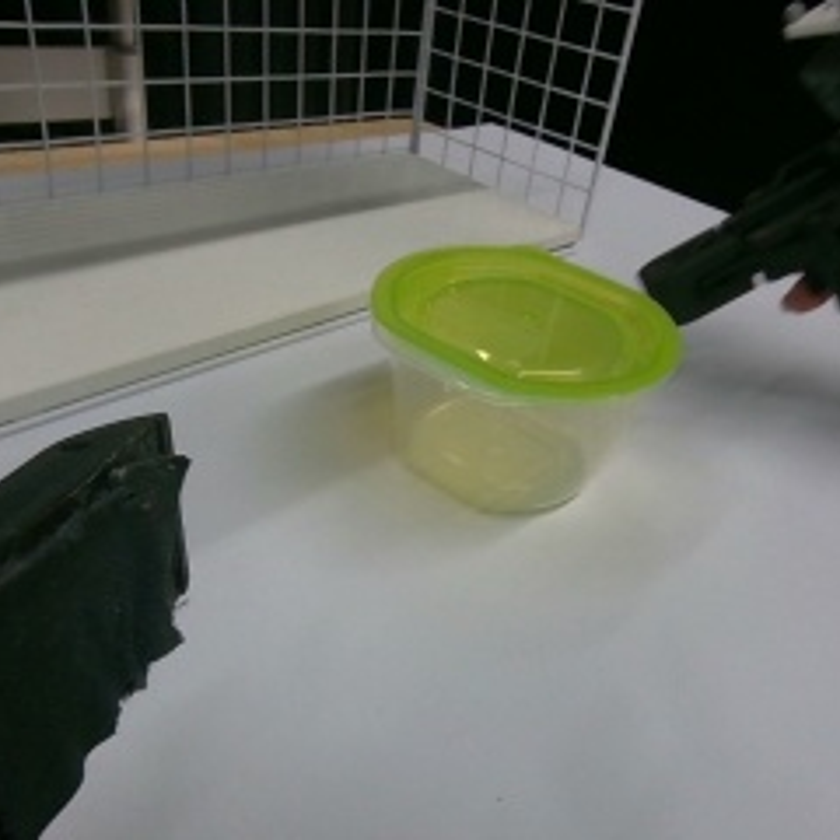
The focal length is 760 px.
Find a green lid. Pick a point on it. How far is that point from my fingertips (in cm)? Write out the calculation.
Where the fingertips would meet: at (552, 463), depth ≈ 11.2 cm
Green lid: at (505, 313), depth ≈ 28.3 cm
Forward = object depth - fingertip depth = 28.3 - 11.2 = 17.1 cm
Right of the fingertips ≈ -0.1 cm
Down from the fingertips ≈ -4.6 cm
Total distance = √(forward² + right² + down²) = √(17.1² + (-0.1)² + (-4.6)²) = 17.7 cm
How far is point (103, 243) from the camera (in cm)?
34.6
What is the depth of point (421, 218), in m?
0.443
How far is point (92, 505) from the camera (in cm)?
7.1
